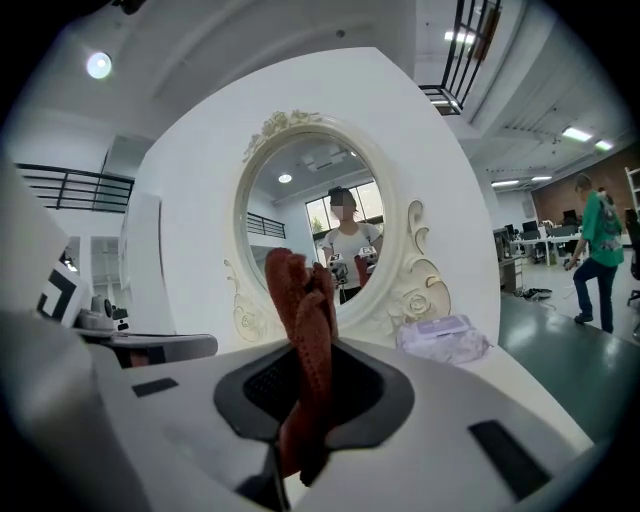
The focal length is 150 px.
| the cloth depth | 0.087 m |
